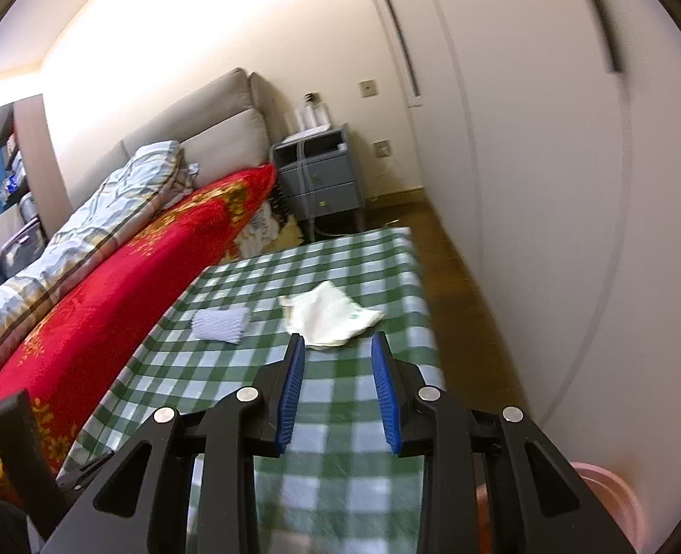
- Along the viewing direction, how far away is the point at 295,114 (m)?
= 1.303
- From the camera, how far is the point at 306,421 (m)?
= 0.253
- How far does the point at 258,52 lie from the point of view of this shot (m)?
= 1.102
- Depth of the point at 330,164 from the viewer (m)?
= 1.119
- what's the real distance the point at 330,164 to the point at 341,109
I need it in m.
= 0.433
